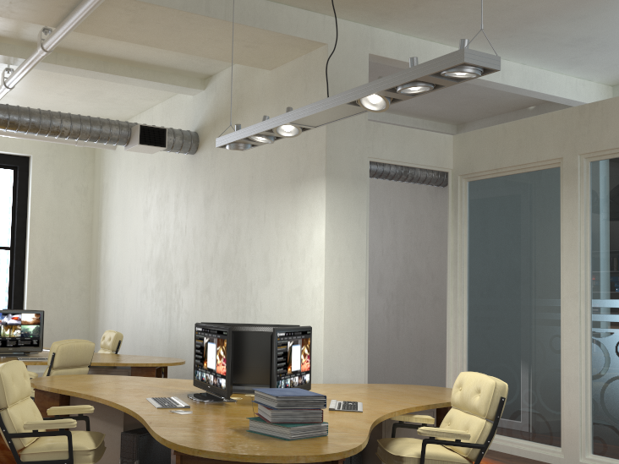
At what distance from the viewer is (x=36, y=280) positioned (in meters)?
12.6

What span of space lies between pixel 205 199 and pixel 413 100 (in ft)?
11.5

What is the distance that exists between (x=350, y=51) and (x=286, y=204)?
5.70ft

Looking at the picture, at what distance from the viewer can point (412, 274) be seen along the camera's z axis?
13374 mm

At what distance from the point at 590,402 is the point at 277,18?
470cm

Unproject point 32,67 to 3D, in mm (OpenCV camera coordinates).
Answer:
(-3062, -1839, 8039)

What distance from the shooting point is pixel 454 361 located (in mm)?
8590

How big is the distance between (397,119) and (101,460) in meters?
7.78

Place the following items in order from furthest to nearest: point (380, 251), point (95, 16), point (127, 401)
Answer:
1. point (380, 251)
2. point (95, 16)
3. point (127, 401)

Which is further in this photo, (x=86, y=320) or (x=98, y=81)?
(x=86, y=320)

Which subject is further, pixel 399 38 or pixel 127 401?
pixel 399 38

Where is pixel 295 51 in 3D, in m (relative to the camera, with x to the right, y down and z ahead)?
(-0.16, -1.91, 8.10)

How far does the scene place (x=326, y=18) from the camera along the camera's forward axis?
7893mm

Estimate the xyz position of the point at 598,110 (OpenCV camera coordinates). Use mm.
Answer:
(2634, -1120, 7446)

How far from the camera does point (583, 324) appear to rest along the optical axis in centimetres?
742

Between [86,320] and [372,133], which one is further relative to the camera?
[86,320]

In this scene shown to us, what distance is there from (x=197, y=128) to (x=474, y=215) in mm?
3850

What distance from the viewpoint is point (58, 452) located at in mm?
4574

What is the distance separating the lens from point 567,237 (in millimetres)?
7590

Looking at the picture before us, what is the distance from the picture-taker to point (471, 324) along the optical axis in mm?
8536

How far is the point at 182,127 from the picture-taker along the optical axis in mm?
10525

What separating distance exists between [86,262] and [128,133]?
4.48 meters

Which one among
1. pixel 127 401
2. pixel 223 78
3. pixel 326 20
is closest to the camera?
pixel 127 401
